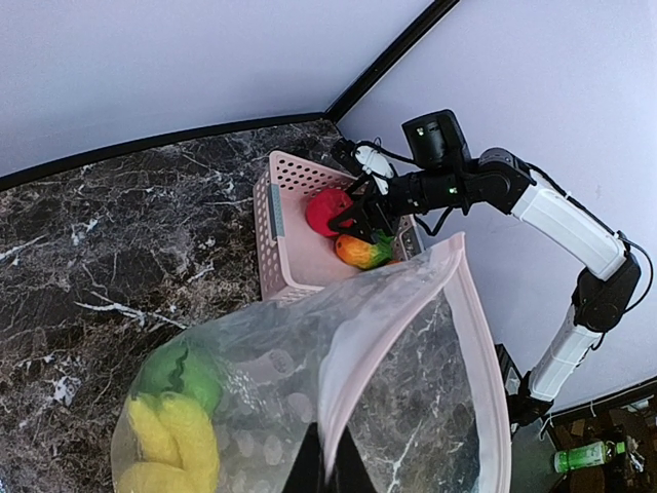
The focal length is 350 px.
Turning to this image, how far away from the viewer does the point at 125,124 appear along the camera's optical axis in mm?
423

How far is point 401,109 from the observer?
75.5 cm

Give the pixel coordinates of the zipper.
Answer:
(482,350)

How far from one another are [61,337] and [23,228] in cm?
13.4

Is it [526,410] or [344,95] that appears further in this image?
[344,95]

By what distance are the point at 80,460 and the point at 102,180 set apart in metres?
0.330

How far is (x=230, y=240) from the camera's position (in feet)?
1.551

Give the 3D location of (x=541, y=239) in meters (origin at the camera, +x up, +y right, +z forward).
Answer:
(0.018, 0.481, 0.660)

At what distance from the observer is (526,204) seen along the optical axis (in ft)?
1.255

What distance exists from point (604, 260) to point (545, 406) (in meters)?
0.321

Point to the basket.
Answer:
(287,204)

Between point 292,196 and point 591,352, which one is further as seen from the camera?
point 591,352

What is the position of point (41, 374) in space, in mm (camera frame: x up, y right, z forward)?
(-124, -273, 255)

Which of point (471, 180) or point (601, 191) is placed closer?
point (471, 180)

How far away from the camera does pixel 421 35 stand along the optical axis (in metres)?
0.653

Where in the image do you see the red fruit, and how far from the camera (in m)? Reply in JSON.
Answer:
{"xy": [329, 213], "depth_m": 0.547}

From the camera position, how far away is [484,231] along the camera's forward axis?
0.737 meters

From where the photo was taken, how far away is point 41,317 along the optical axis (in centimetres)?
27.8

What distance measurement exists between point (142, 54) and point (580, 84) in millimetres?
744

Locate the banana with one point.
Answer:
[169, 437]

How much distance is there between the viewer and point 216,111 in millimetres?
549
